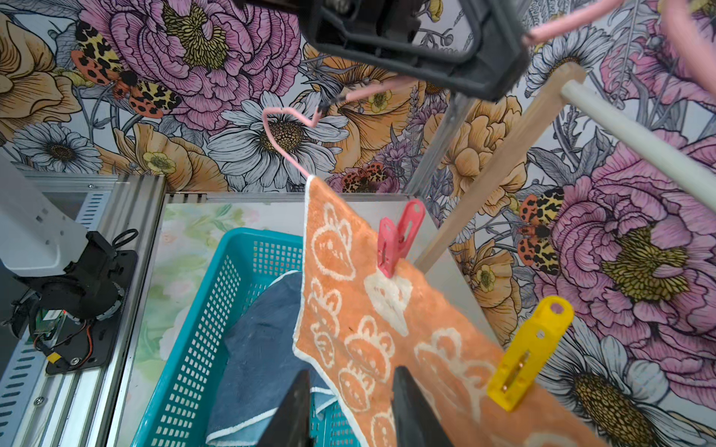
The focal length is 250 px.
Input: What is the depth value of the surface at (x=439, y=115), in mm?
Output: ~688 mm
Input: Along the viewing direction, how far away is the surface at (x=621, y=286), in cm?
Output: ~39.6 cm
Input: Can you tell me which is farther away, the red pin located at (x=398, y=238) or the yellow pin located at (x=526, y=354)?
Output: the red pin
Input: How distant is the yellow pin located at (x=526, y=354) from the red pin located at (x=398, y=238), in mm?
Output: ~78 mm
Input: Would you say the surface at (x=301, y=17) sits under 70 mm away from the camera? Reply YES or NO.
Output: NO
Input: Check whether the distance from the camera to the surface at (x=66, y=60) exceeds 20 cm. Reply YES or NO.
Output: YES
